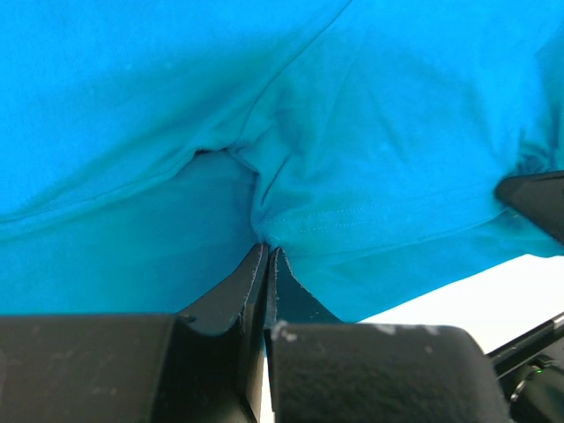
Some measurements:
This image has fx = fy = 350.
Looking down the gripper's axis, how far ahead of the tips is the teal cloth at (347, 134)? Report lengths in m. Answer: 0.049
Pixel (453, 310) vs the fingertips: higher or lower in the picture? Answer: lower
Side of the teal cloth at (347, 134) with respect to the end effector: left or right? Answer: right
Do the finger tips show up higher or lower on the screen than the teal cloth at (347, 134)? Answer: lower
